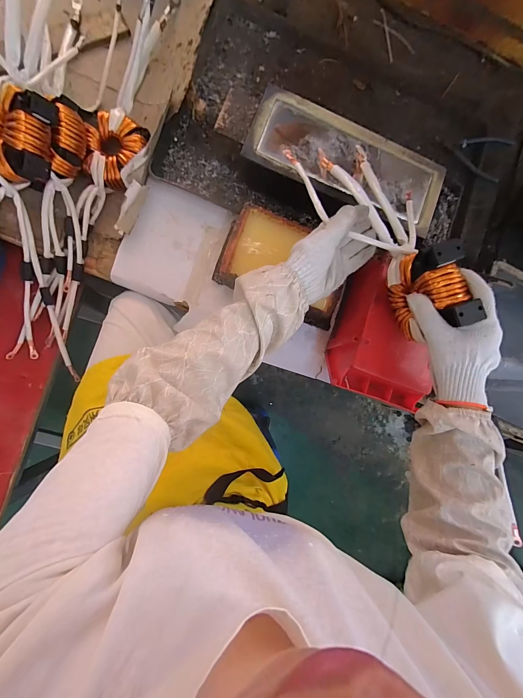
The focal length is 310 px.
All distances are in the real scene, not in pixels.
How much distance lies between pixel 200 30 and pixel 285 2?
0.832 ft

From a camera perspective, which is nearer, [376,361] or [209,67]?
[376,361]

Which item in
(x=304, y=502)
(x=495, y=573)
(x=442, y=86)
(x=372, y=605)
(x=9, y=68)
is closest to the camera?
(x=372, y=605)

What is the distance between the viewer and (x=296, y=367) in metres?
0.57

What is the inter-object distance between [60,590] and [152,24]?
2.685 feet

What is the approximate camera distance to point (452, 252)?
0.35m

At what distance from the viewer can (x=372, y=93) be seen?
64.2 centimetres

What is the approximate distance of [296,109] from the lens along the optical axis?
0.53m

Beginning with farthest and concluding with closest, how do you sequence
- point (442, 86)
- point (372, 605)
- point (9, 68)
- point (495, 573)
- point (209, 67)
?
point (442, 86) > point (209, 67) > point (9, 68) > point (495, 573) > point (372, 605)

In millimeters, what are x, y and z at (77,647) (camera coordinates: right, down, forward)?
(-89, 144, 143)

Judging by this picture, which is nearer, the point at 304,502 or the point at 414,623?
the point at 414,623

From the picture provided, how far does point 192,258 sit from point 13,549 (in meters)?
0.48

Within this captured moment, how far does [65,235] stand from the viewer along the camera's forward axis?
0.52 metres

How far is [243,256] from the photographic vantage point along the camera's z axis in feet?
1.68

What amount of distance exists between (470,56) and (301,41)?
1.352 ft

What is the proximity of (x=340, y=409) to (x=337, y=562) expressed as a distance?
3.921 feet

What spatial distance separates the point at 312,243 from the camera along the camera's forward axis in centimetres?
37.1

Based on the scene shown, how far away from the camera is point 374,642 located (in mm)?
207

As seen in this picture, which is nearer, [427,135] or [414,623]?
[414,623]

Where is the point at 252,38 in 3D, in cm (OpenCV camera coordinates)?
(-1.8, -60.8, 61.6)

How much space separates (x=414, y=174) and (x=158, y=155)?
457 mm

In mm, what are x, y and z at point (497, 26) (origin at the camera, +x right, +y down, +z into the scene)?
(543, -740, 727)

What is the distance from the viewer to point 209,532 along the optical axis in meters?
0.23
